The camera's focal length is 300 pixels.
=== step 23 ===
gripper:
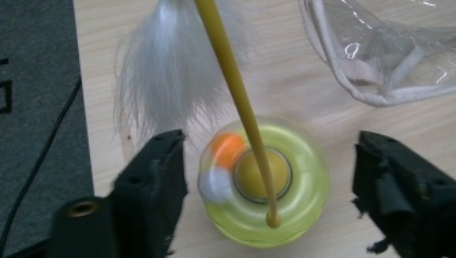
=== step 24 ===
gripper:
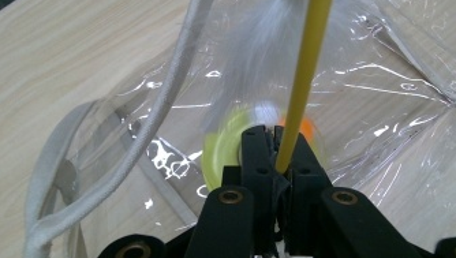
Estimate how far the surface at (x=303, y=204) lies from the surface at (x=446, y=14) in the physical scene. ~28.8 cm
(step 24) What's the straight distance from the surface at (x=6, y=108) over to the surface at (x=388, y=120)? ~35.4 cm
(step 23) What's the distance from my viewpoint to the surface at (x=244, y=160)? ~19.0 cm
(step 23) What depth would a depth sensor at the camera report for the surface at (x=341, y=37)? ~28.0 cm
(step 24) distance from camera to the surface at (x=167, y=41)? ~28.8 cm
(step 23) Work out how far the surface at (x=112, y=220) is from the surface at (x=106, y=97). ~23.0 cm
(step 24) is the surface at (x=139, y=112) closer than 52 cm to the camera yes
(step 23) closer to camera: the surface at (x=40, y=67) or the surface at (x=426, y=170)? the surface at (x=426, y=170)
